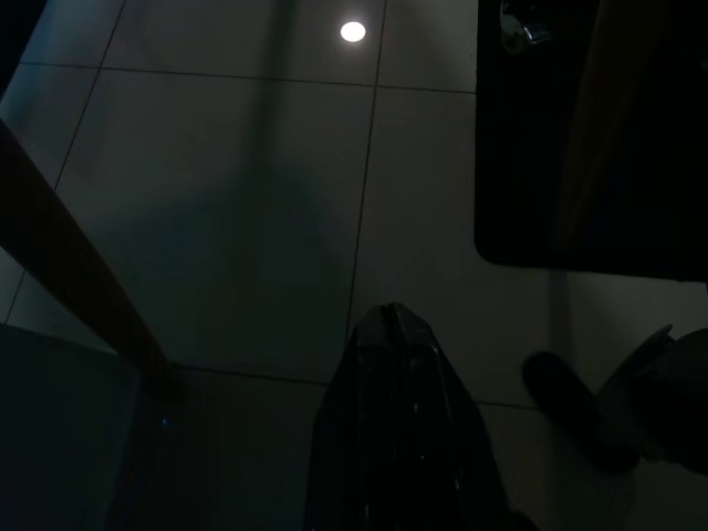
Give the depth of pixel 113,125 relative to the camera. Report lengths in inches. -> 33.8in
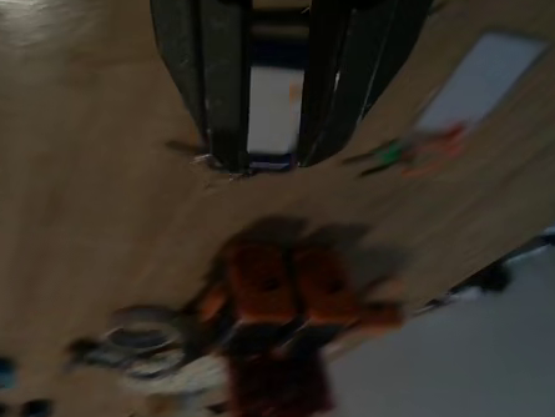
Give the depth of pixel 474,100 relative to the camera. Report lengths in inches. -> 15.3in
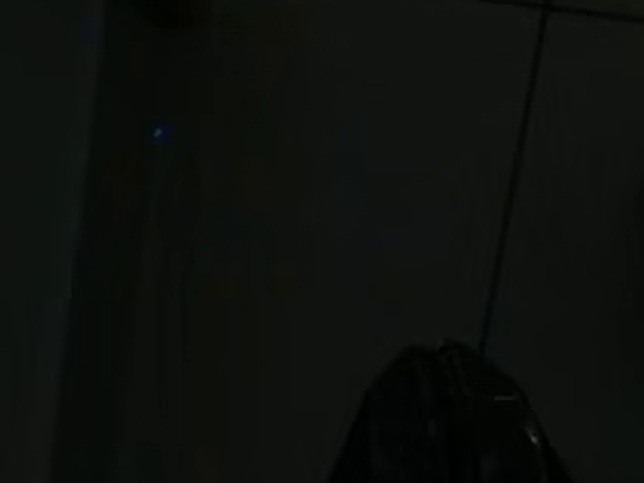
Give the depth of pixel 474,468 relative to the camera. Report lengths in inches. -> 3.1in
